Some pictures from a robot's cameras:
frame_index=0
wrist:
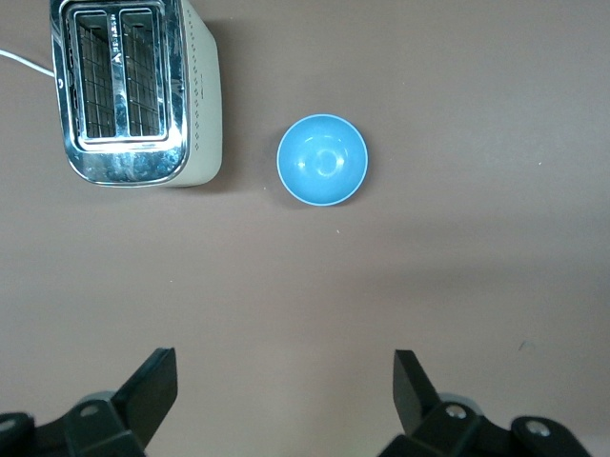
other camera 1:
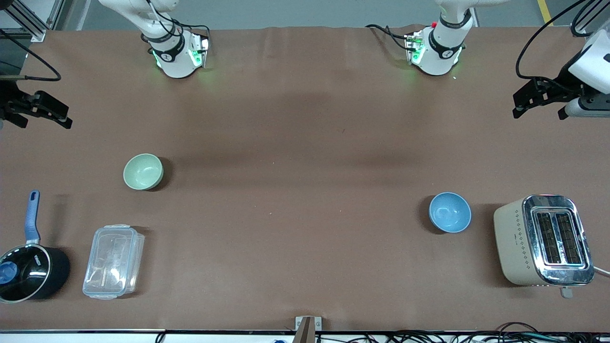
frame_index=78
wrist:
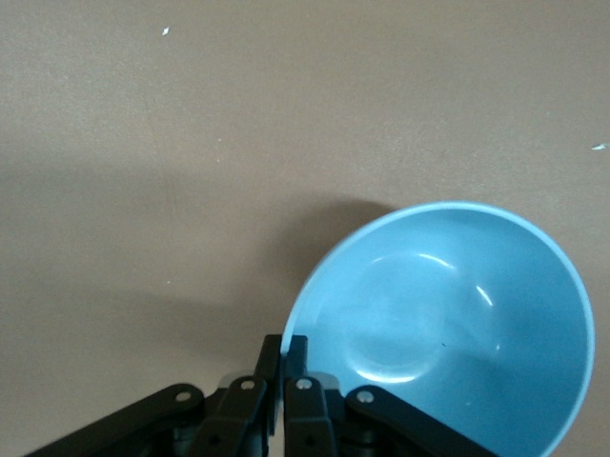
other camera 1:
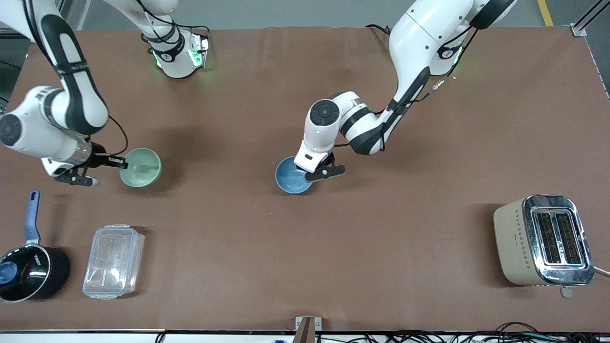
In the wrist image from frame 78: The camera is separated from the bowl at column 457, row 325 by 0.188 m.
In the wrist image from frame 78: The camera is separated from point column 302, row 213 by 0.193 m.
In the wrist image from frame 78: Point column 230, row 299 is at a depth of 0.196 m.
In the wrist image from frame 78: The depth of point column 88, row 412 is 0.199 m.
